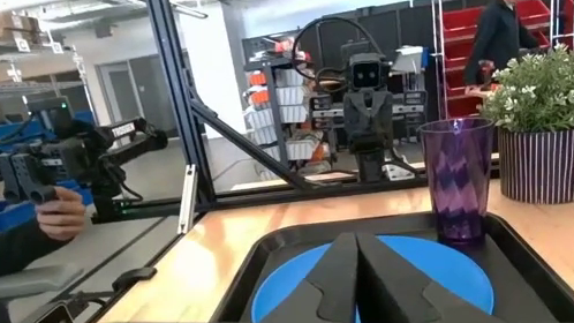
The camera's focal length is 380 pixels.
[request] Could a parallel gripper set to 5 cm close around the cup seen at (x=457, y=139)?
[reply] no
